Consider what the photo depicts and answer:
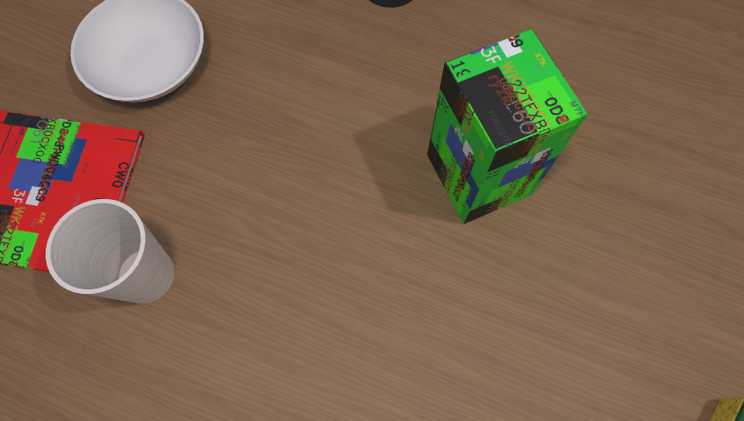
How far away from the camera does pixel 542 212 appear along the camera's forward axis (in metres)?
0.471

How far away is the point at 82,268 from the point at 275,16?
28.9 centimetres

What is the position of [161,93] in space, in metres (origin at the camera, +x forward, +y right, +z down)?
(0.478, -0.177, -0.099)

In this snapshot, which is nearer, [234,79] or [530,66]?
[530,66]

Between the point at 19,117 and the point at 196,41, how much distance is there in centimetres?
16.6

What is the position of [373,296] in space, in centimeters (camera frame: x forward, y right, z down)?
(44.9, 0.1, 6.8)

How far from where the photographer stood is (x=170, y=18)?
525mm

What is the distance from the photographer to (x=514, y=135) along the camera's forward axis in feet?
1.124

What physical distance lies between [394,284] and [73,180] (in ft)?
0.925

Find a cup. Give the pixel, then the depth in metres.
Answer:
(108, 253), 0.435 metres

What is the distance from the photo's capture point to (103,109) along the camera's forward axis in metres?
0.509

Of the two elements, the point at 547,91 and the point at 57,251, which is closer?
the point at 547,91

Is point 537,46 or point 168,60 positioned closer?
point 537,46

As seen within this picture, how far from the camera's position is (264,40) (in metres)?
0.532

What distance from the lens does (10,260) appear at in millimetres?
452

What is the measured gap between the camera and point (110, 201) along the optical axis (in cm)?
38.6

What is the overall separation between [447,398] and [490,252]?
12.0cm

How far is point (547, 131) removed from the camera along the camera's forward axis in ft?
1.130

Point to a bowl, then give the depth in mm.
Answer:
(137, 48), 525 mm
